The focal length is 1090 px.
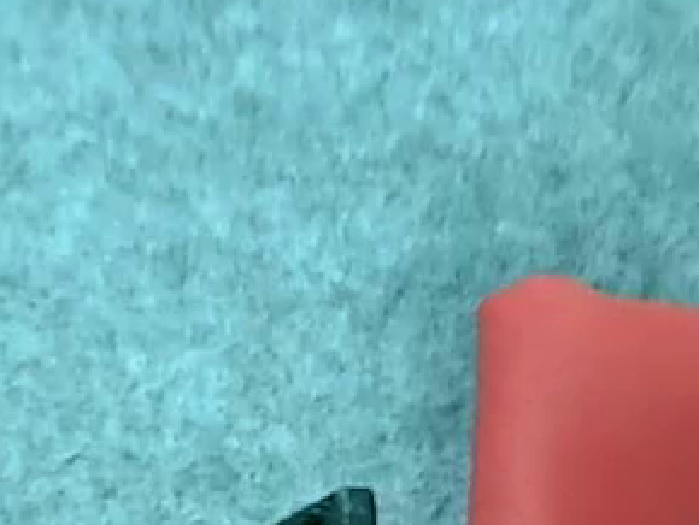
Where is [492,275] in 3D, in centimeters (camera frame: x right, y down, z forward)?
(1.8, 0.2, 13.6)

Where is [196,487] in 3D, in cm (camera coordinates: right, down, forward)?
(-1.9, 2.9, 13.8)

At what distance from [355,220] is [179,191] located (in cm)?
2.1

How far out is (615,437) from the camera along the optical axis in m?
0.133

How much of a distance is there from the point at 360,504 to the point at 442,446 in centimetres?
2.2

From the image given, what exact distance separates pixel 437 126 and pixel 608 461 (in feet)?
0.153

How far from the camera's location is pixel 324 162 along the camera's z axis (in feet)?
0.443

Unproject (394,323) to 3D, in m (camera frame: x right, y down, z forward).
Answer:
(0.006, 0.008, 0.137)

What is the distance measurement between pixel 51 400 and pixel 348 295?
1.53 inches

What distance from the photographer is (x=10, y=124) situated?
0.134 meters

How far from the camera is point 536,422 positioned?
0.436 ft

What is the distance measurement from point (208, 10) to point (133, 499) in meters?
0.061

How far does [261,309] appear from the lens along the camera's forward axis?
0.448 ft

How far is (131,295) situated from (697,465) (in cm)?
7.4

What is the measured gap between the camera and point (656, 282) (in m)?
0.137

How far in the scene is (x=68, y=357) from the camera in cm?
13.7

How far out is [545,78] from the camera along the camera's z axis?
13.5cm

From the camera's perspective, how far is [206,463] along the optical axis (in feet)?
0.453
